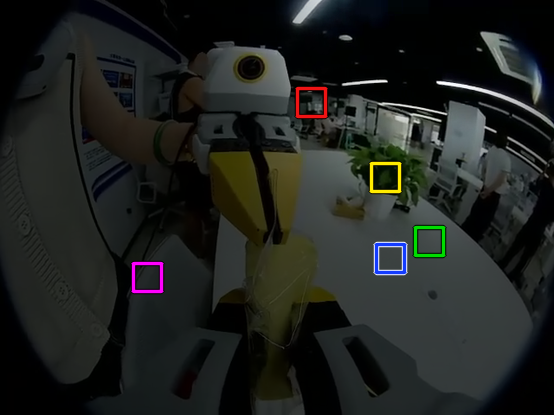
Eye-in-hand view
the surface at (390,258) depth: 50.7cm
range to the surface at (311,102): 545.8cm
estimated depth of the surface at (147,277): 26.5cm
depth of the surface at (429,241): 57.2cm
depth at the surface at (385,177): 56.7cm
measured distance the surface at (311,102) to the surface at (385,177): 599.5cm
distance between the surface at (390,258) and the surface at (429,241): 27.9cm
